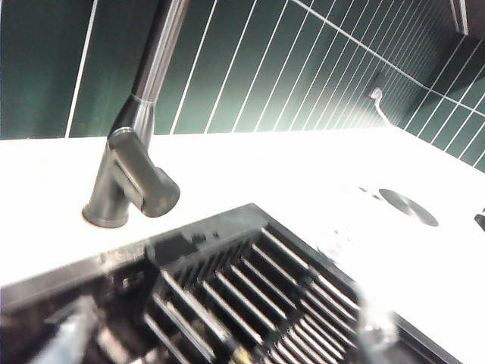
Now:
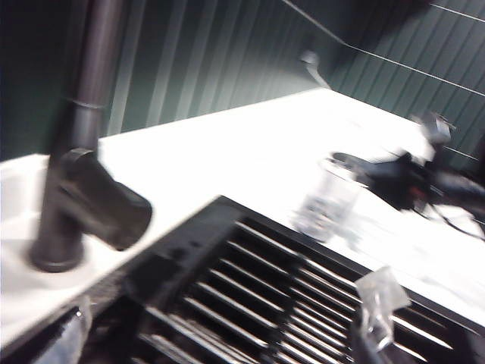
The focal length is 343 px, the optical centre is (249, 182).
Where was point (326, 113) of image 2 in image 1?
[388, 151]
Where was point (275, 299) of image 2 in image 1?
[282, 306]
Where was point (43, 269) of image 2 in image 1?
[91, 222]
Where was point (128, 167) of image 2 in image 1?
[178, 163]
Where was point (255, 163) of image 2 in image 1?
[296, 183]
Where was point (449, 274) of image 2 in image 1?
[469, 327]
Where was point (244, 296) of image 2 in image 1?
[254, 296]
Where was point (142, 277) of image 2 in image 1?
[164, 249]
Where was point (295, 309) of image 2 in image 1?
[299, 320]
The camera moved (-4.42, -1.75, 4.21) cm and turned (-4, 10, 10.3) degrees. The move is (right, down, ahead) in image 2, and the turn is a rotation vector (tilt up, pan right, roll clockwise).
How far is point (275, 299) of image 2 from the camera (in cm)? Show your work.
In image 1: (282, 306)
Lens distortion: small
With the camera's turn undone = (282, 306) rotated by (4, -10, -10.3) degrees = (241, 277)
Parallax in x = 241 - 275 = -34 px
Pixels from centre = 241 - 249 = -8 px
Depth = (focal length * move right - pixels from centre * move ahead) / parallax = (343 * (-4.42) - (-8) * 4.21) / (-34) = (-1516.06 - (-33.68)) / (-34) = -1482.38 / (-34) = 43.6 cm
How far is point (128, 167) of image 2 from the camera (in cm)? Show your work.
In image 1: (178, 163)
Lens distortion: small
With the camera's turn undone = (178, 163) rotated by (4, -10, -10.3) degrees = (108, 157)
Parallax in x = 108 - 128 = -20 px
Pixels from centre = 108 - 249 = -141 px
Depth = (focal length * move right - pixels from centre * move ahead) / parallax = (343 * (-4.42) - (-141) * 4.21) / (-20) = (-1516.06 - (-593.61)) / (-20) = -922.45 / (-20) = 46.1 cm
